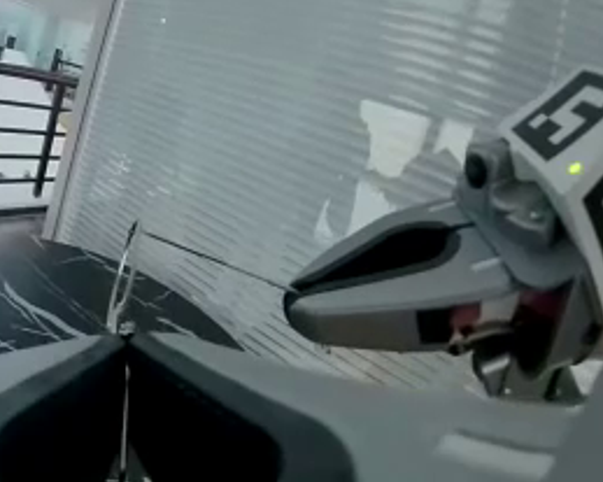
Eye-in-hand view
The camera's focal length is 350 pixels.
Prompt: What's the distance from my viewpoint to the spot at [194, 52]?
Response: From the viewpoint of this photo, the spot at [194, 52] is 66.5 centimetres away.

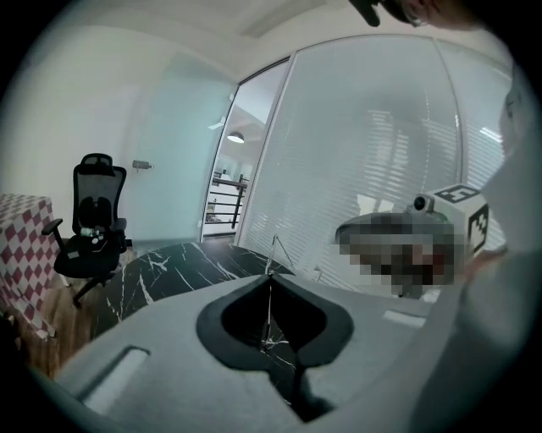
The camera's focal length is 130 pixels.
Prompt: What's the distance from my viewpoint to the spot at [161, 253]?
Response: From the viewpoint of this photo, the spot at [161, 253] is 46.2 centimetres away.

